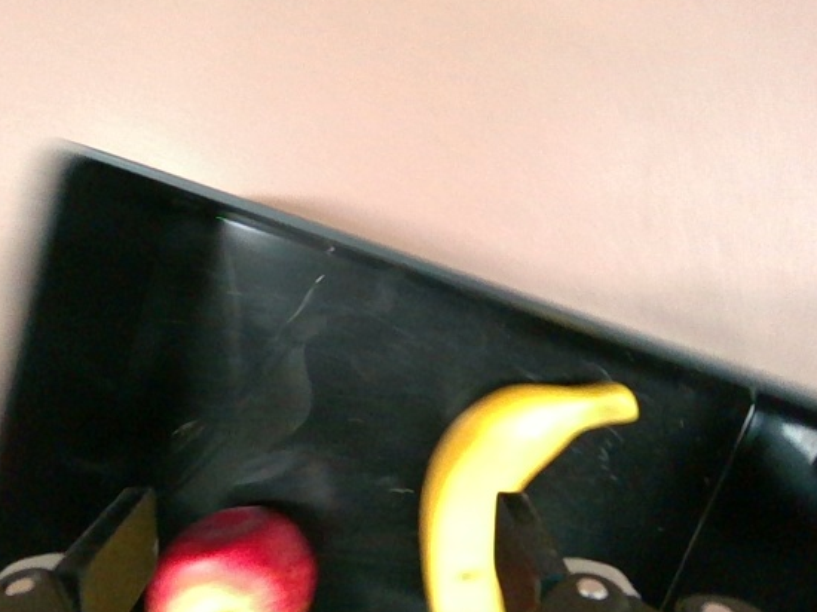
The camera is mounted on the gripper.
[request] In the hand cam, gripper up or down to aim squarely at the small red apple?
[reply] down
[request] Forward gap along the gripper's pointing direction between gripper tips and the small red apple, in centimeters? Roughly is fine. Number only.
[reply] 9
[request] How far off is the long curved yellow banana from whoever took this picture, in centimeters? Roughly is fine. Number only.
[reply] 26
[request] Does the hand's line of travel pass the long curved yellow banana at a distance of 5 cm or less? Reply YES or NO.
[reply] NO
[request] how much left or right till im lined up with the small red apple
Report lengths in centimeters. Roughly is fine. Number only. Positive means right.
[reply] -5
